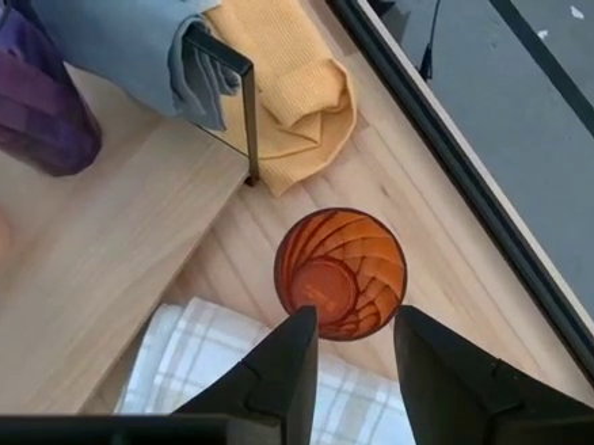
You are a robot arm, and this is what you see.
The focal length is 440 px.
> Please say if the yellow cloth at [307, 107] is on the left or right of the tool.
left
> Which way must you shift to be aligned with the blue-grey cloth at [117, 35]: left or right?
left
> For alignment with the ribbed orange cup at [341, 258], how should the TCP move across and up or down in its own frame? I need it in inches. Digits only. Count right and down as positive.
0.3, 3.7
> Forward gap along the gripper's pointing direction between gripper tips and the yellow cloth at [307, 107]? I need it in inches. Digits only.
12.8
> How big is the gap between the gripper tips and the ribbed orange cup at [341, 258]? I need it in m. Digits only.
0.289
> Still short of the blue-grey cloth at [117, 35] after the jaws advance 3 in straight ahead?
yes
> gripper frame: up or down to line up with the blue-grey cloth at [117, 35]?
up
